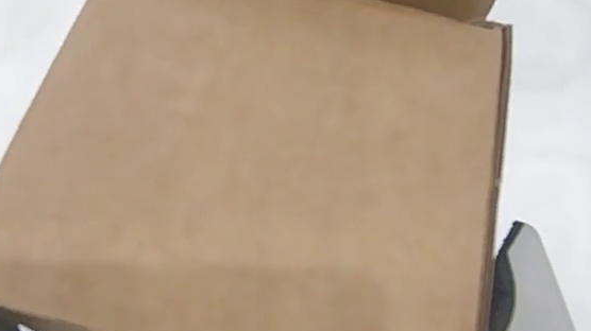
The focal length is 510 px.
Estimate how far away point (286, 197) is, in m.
0.08
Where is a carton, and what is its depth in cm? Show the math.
Pixel: (253, 186)
Opposite edges: (45, 76), (497, 183)
Size in pixels = sqrt((497 - 45)**2 + (183 - 76)**2) = 464 px
True size ~ 8.1 cm
Distance = focal length * true size / size in pixels = 510 * 8.1 / 464 = 8.9 cm
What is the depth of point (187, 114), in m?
0.09
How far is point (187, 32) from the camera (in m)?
0.09
